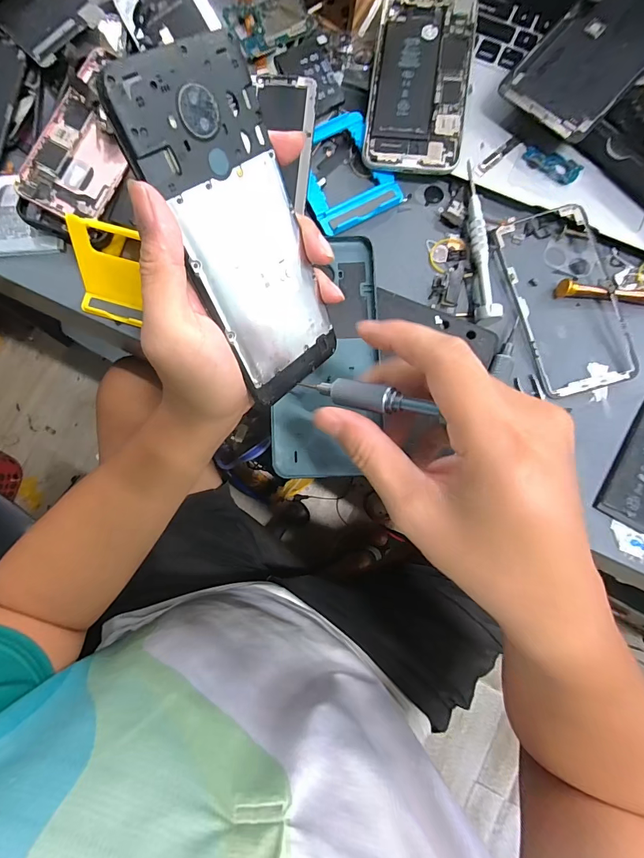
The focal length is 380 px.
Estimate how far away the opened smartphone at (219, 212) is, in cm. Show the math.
Opposite edges: (158, 46), (300, 382)
Physical span parallel to the image plane ≈ 19.9 cm
Span in pixels = √((300 - 158)² + (382 - 46)²) = 365 px
Distance from the camera = focal length × physical span / span in pixels = 380 × 19.9 / 365 = 20.7 cm
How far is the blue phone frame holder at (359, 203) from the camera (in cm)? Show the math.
Opposite edges: (317, 124), (367, 221)
Physical span parallel to the image plane ≈ 8.7 cm
Span in pixels = √((367 - 317)² + (221 - 124)²) = 109 px
Distance from the camera = focal length × physical span / span in pixels = 380 × 8.7 / 109 = 30.3 cm
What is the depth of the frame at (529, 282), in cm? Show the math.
Opposite edges: (535, 214), (597, 391)
Physical span parallel to the image plane ≈ 14.1 cm
Span in pixels = √((597 - 535)² + (391 - 214)²) = 188 px
Distance from the camera = focal length × physical span / span in pixels = 380 × 14.1 / 188 = 28.5 cm
